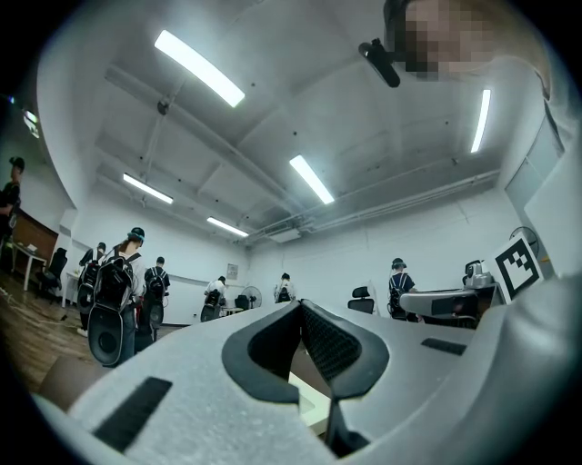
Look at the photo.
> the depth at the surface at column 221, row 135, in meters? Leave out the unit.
2.031
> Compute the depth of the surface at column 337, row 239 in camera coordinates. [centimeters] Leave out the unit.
367.4
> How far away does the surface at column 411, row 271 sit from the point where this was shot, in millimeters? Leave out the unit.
2422
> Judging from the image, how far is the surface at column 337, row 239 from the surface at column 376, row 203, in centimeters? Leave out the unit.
145.4
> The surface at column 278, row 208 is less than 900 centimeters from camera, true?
Yes
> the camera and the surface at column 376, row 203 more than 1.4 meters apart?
Yes
